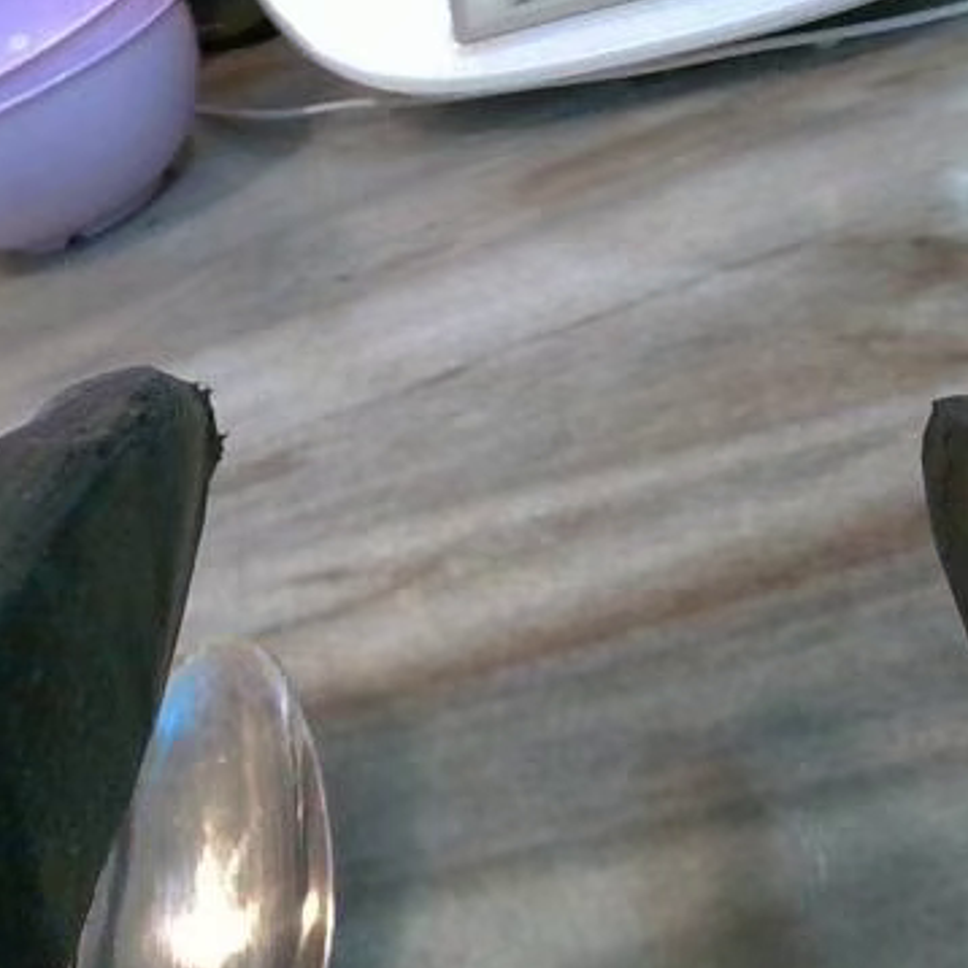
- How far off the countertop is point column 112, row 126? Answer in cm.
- Roughly 4.0 centimeters
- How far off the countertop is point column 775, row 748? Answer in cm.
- Roughly 0.0 centimeters
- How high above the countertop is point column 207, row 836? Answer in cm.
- Roughly 3.2 centimeters
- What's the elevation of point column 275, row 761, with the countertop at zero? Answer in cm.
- Roughly 3.0 centimeters
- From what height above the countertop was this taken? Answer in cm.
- Roughly 15.3 centimeters
